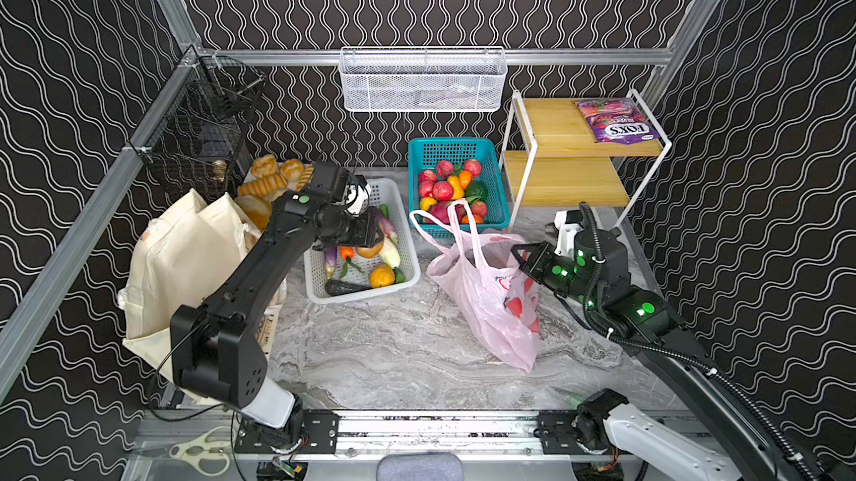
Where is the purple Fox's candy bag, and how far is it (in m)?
(620, 119), 0.822 m
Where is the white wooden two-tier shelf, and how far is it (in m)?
(558, 152), 0.805 m
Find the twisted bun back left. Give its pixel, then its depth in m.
(262, 165), 1.181 m
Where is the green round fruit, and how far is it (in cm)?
(475, 190), 109.5 cm
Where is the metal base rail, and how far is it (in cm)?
(502, 433), 76.9 cm
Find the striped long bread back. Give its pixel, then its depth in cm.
(260, 186), 113.2 cm
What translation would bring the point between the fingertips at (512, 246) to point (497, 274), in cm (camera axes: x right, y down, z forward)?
-3.7, 4.8, -3.7
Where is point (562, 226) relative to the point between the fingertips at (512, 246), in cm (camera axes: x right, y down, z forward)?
7.1, -4.4, -6.9
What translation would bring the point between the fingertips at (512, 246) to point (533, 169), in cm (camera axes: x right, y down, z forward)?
7.1, -16.1, 9.1
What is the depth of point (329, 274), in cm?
96.7
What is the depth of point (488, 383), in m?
0.823
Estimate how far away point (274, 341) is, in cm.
88.2
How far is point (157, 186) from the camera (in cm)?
77.8
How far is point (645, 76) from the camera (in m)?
1.008
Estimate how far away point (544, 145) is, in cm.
81.3
